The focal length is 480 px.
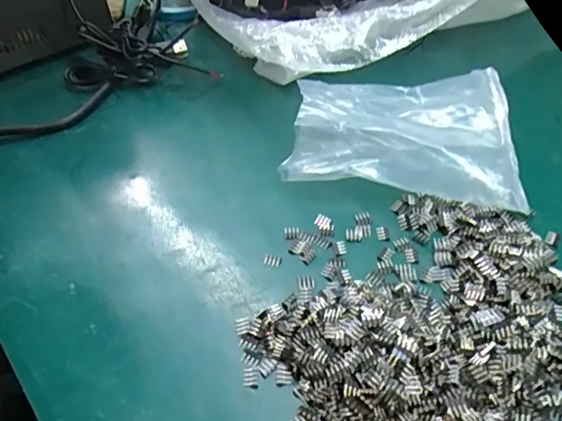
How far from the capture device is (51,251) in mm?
309

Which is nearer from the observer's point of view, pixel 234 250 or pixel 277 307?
pixel 277 307

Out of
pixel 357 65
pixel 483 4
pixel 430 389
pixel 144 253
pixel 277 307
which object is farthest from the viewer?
pixel 483 4

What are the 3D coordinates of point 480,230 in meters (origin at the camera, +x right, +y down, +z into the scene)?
(0.122, 0.012, 0.295)

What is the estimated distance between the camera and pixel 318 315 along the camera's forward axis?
0.832ft

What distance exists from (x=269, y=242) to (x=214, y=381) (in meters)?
0.09

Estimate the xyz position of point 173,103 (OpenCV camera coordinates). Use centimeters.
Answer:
(-9.2, -9.1, 41.1)

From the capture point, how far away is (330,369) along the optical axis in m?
0.23

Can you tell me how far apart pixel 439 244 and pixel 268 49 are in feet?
0.69

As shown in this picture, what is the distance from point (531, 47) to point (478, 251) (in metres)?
0.32

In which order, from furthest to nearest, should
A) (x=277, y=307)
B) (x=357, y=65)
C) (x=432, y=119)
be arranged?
(x=357, y=65)
(x=432, y=119)
(x=277, y=307)

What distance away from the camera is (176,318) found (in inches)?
10.78

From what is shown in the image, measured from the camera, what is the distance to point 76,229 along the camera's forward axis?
32.1 centimetres

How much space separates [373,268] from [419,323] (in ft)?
0.16

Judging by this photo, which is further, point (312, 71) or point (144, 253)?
point (312, 71)

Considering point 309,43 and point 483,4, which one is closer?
point 309,43

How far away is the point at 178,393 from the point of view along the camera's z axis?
0.24 metres

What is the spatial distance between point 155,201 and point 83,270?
66 millimetres

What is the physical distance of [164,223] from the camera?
0.32m

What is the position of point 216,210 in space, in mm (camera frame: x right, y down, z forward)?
(-44, 0, 331)

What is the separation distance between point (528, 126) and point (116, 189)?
0.31 metres

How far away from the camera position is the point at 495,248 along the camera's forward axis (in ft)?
0.91

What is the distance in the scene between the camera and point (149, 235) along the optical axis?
31.2cm
